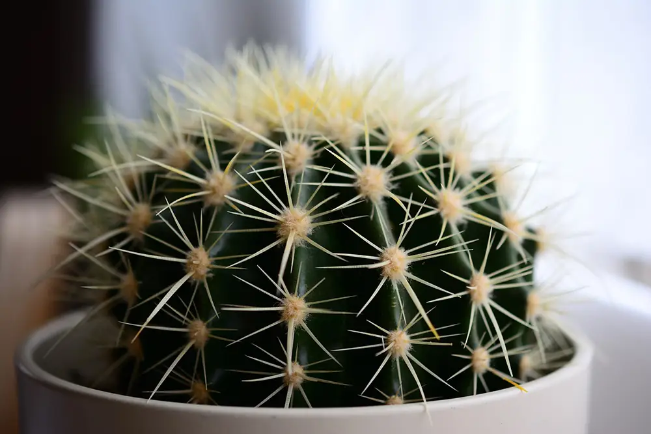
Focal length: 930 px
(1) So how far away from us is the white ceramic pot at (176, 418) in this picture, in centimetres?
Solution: Looks like 16.2 centimetres.
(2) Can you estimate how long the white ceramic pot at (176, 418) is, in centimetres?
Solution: Somewhere around 10.3 centimetres.
